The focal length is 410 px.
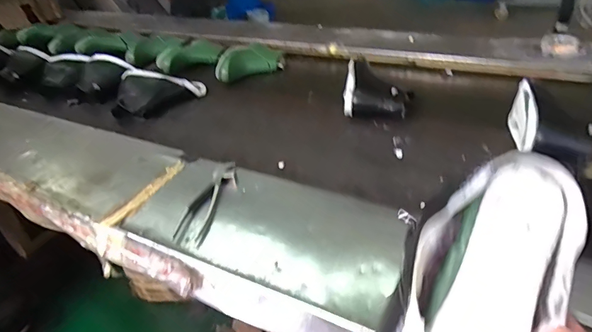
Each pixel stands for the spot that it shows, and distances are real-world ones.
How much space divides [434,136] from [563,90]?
0.361 metres

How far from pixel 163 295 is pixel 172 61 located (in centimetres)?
73.0

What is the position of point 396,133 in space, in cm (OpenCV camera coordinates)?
(21.3, -6.9, 86.6)

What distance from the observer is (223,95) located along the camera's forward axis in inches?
43.44

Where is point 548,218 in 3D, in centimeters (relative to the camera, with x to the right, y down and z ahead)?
(17.0, 3.5, 27.6)

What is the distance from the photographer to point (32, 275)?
4.611 feet

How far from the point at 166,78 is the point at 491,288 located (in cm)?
95.2

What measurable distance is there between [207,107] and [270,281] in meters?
0.612

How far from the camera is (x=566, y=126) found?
733 mm

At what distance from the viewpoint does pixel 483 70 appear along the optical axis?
3.501ft

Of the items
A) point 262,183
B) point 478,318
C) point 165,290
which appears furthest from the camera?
point 165,290

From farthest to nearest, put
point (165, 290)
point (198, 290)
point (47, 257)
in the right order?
point (47, 257) → point (165, 290) → point (198, 290)

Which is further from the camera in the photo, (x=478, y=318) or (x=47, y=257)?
(x=47, y=257)

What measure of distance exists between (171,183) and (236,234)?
204 mm

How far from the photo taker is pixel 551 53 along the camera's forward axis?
1026 millimetres

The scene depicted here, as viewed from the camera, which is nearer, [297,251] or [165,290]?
[297,251]

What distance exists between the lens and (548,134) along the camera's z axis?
0.729 meters

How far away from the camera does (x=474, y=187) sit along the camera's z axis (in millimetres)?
284

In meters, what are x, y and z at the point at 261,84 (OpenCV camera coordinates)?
(-0.097, -0.226, 1.134)

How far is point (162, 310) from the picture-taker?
134.2 cm

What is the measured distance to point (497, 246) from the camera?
0.905 feet

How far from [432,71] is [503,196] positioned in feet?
3.029

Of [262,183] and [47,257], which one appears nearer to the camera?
[262,183]
